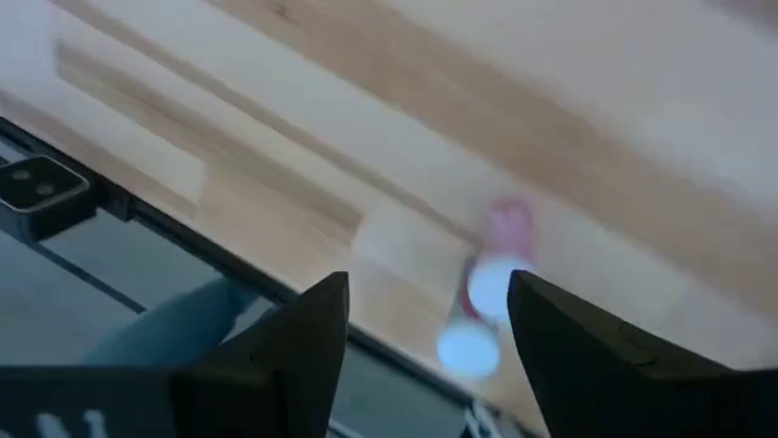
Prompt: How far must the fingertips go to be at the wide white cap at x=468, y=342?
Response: Around 63 mm to the wide white cap at x=468, y=342.

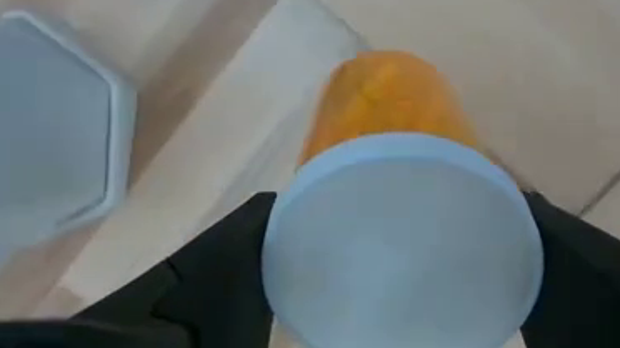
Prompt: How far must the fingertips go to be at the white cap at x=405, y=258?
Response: Around 25 mm to the white cap at x=405, y=258.

